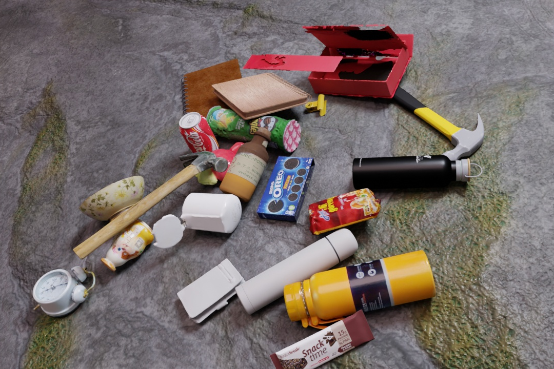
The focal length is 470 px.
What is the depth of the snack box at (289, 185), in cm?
96.1
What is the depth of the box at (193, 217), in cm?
91.5
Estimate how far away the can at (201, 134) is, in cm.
106.9
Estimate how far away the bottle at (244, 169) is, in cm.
97.5
